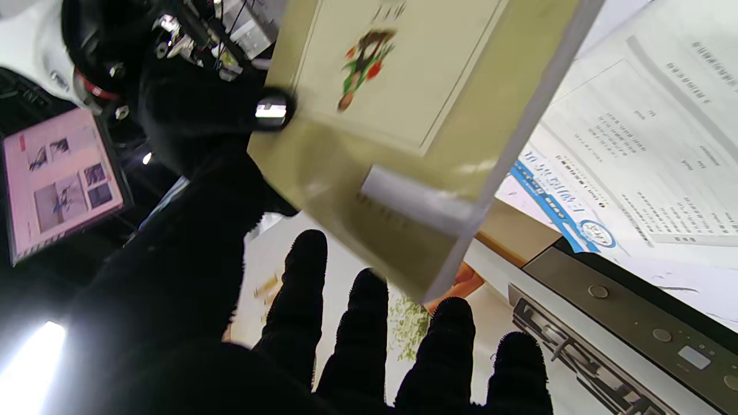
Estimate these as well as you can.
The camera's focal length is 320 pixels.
Which of these is closer to the viewer: the surface at (x=638, y=64) or the surface at (x=590, y=313)? Answer in a sentence.
Answer:
Of the surface at (x=638, y=64) and the surface at (x=590, y=313), nearest the camera position is the surface at (x=638, y=64).
The surface at (x=580, y=389) — depth (millimeters)? Answer in a sentence.
Answer:
The camera sees the surface at (x=580, y=389) at a depth of 442 mm.
How much farther from the camera is the surface at (x=30, y=249) than the surface at (x=578, y=230) (millimeters)? Answer in a sentence.
Answer:
The camera's distance to the surface at (x=30, y=249) is greater than its distance to the surface at (x=578, y=230) by 348 mm.
the surface at (x=635, y=33) or the surface at (x=53, y=221) nearer to camera
Answer in a sentence.
Answer:
Comparing the surface at (x=635, y=33) and the surface at (x=53, y=221), the smaller distance from the camera belongs to the surface at (x=635, y=33).
Length of the straight line joining the surface at (x=578, y=230) and the surface at (x=30, y=249) (millimeters)? Answer in a sentence.
Answer:
The 3D distance between the surface at (x=578, y=230) and the surface at (x=30, y=249) comes to 1112 mm.
